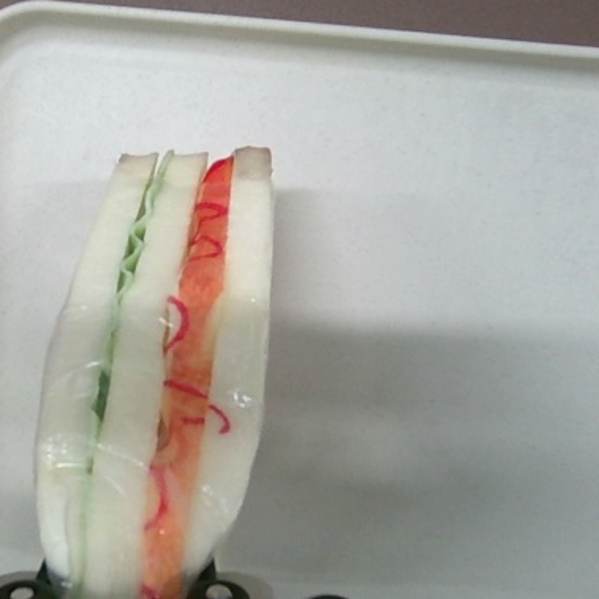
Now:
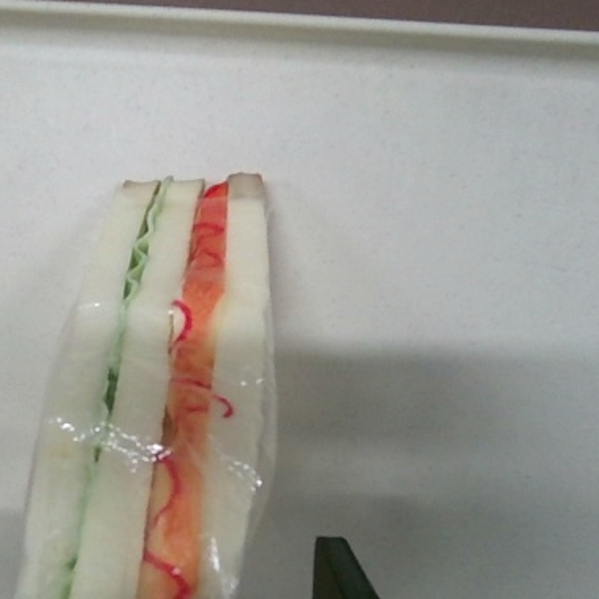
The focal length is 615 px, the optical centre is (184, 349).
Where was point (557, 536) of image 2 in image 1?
[557, 501]
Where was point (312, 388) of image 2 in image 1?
[344, 364]
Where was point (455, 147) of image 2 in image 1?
[483, 150]
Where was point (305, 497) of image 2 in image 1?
[334, 462]
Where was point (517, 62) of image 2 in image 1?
[543, 73]
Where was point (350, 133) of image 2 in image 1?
[388, 134]
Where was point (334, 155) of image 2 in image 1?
[372, 154]
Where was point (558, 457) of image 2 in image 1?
[562, 431]
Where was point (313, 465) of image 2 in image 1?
[342, 434]
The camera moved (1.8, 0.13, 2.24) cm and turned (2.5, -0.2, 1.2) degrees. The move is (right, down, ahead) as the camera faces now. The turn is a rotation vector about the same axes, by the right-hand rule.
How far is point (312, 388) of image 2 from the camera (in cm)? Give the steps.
In image 1: (344, 364)
Lens distortion: small
Corrected for the turn = (344, 364) rotated by (-2.5, 0.2, -1.2) degrees = (347, 388)
Shift in x = 347 − 312 = 35 px
Pixels from centre = 347 − 184 = 163 px
Depth = (focal length × move right − pixels from centre × move ahead) ÷ shift = (615 × 1.8 − 163 × 2.24) ÷ 35 = (1107 − 365.12) ÷ 35 = 741.88 ÷ 35 = 21.2 cm
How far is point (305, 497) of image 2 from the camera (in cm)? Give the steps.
In image 1: (334, 462)
Lens distortion: small
Corrected for the turn = (334, 462) rotated by (-2.5, 0.2, -1.2) degrees = (340, 487)
Shift in x = 340 − 305 = 35 px
Pixels from centre = 340 − 184 = 156 px
Depth = (focal length × move right − pixels from centre × move ahead) ÷ shift = (615 × 1.8 − 156 × 2.24) ÷ 35 = (1107 − 349.44) ÷ 35 = 757.56 ÷ 35 = 21.6 cm
